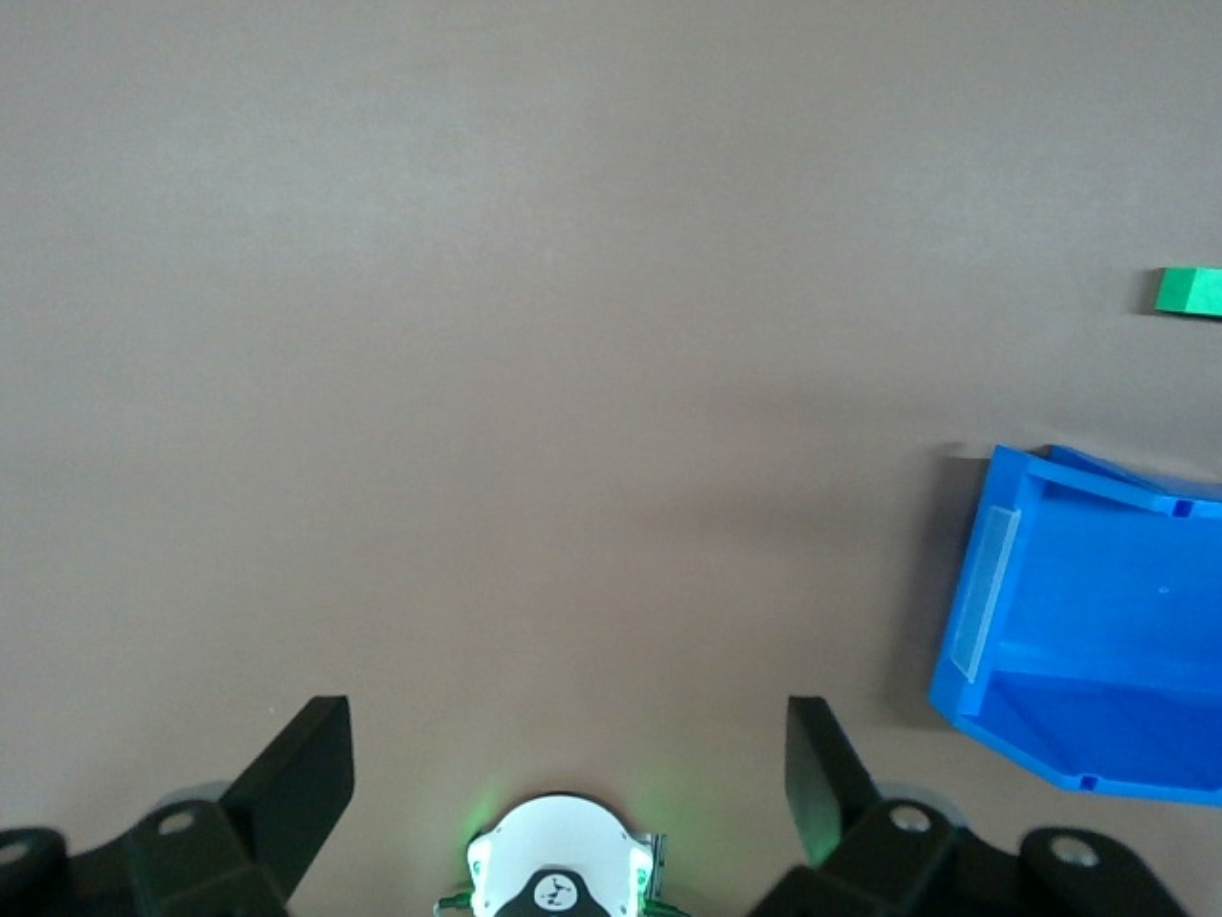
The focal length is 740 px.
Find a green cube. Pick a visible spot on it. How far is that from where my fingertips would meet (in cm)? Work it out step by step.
Where the fingertips would meet: at (570, 746), depth ~ 16.4 cm
Green cube: at (1192, 289), depth ~ 57.7 cm
Ahead = object depth - fingertip depth = 57.7 - 16.4 = 41.3 cm
Right of the fingertips ~ 46.3 cm
Down from the fingertips ~ -20.2 cm
Total distance = sqrt(ahead**2 + right**2 + down**2) = sqrt(41.3**2 + 46.3**2 + (-20.2)**2) = 65.2 cm
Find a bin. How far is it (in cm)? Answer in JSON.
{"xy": [984, 610], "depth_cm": 61.1}
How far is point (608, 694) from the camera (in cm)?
70.2
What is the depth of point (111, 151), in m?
0.60
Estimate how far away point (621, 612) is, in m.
0.68
